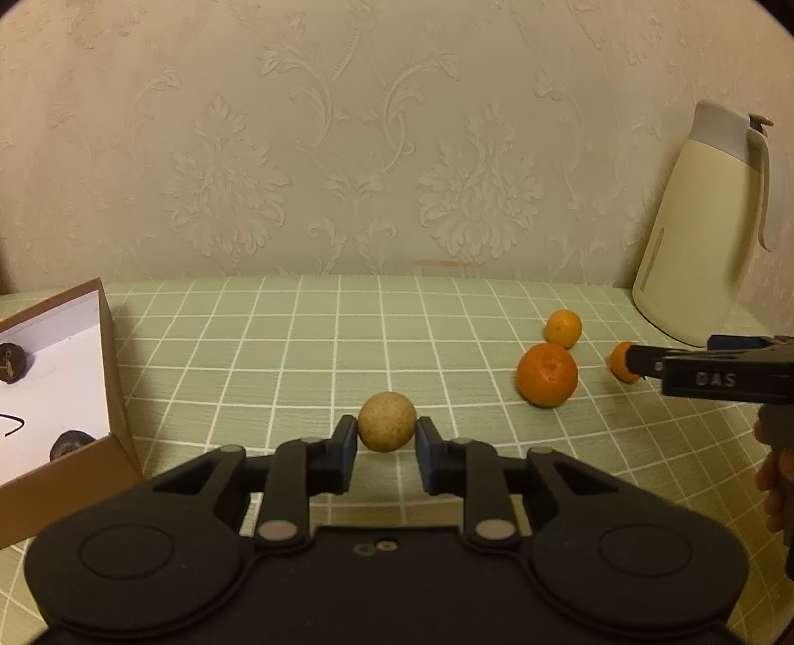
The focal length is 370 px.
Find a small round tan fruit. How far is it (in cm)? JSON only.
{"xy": [387, 419], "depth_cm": 14.5}
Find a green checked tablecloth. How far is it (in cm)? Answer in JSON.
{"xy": [298, 348], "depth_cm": 27.2}
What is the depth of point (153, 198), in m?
0.312
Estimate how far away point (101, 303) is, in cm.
23.6
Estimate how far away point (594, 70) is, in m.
0.267
